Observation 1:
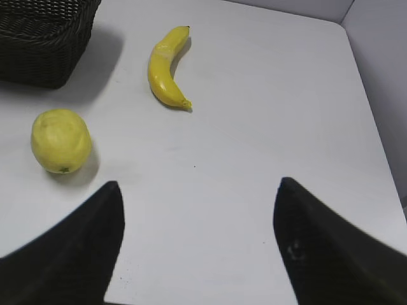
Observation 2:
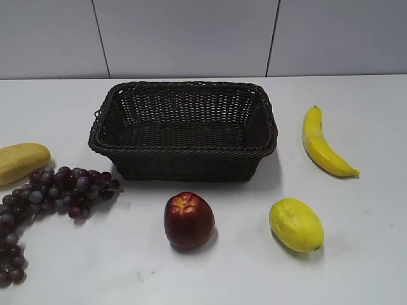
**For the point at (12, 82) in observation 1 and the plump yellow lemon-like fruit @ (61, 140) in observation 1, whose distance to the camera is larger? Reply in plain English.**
The point at (12, 82) in observation 1 sits farther back.

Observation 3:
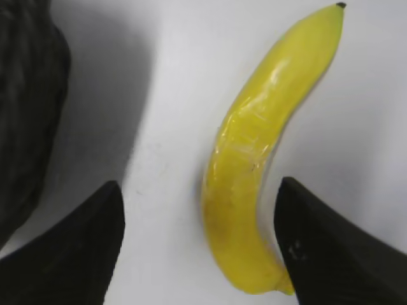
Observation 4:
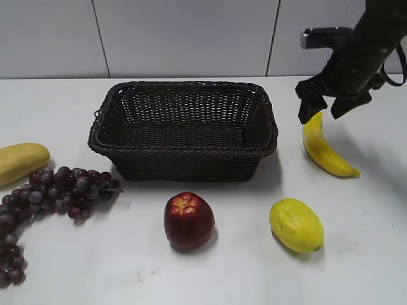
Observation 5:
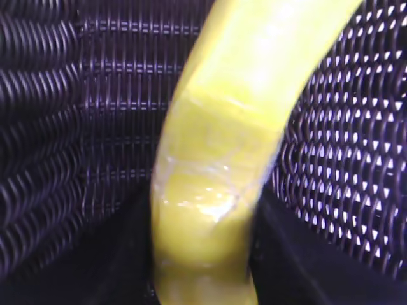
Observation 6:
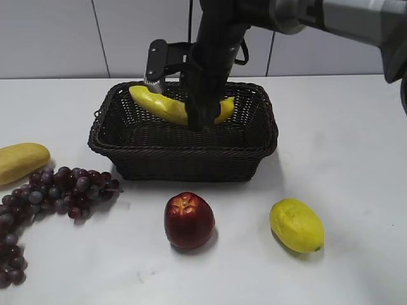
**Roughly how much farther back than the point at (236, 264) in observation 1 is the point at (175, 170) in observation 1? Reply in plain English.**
Roughly 6.7 centimetres.

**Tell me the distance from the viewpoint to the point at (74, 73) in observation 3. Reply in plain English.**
Roughly 20.7 centimetres.

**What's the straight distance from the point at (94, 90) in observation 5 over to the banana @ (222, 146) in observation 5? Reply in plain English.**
That's roughly 13.6 centimetres.

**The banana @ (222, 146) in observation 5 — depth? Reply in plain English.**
Around 8.8 centimetres.

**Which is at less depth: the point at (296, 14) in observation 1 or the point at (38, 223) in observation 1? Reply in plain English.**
Going with the point at (38, 223) in observation 1.

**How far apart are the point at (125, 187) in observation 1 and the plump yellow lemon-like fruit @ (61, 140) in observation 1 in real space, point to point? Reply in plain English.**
~9.2 centimetres

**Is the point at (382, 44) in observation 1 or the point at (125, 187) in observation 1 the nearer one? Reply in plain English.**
The point at (125, 187) in observation 1, by the look of it.

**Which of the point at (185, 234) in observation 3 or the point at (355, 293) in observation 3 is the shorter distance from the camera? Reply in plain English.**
That would be the point at (355, 293) in observation 3.

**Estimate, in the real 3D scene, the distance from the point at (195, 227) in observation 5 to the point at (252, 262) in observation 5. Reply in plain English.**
Somewhere around 2.8 centimetres.

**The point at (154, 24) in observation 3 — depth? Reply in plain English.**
I'd say 19.6 centimetres.

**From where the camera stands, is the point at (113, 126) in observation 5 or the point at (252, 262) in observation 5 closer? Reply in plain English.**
I'd say the point at (252, 262) in observation 5.

